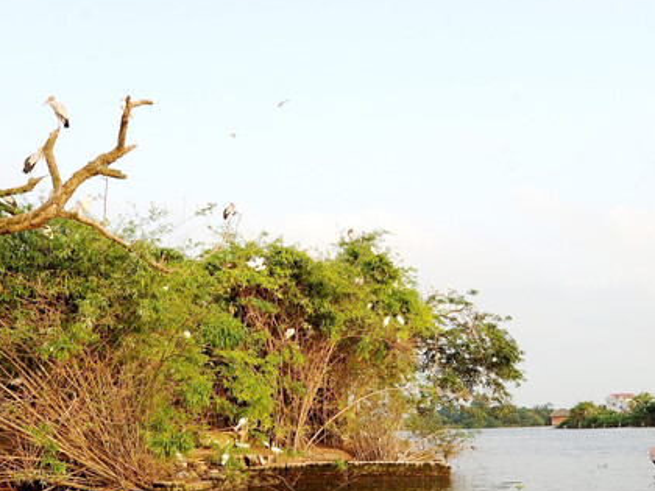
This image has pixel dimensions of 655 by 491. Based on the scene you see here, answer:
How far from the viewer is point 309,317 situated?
24.1 metres

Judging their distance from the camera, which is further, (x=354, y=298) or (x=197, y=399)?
(x=354, y=298)

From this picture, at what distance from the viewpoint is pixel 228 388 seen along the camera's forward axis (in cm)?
2318

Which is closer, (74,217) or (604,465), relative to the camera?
(74,217)

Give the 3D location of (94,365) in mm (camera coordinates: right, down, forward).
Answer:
(-4001, 2084, 14989)

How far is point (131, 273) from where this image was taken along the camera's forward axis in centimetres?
1515

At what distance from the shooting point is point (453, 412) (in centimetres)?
2990

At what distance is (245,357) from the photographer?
2002 cm

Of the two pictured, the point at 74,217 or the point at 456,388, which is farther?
the point at 456,388

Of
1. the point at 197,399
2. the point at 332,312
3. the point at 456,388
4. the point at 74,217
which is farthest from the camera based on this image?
the point at 456,388

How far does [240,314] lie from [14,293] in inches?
384

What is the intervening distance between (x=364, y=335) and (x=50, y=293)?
11.1 m

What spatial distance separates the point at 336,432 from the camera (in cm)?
2498

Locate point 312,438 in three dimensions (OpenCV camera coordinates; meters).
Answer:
(-0.40, 5.60, 24.42)

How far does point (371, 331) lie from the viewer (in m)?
24.2

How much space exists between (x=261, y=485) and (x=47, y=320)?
8668 mm

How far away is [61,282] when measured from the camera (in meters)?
14.7

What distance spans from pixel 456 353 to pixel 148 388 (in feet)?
60.7

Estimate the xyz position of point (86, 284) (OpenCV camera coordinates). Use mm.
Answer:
(-4063, 667, 14730)

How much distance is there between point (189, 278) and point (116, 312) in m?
2.15

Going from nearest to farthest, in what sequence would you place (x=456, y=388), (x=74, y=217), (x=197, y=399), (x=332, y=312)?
(x=74, y=217) → (x=197, y=399) → (x=332, y=312) → (x=456, y=388)

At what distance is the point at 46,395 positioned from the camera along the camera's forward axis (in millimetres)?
14530

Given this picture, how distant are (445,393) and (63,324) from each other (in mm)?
18590
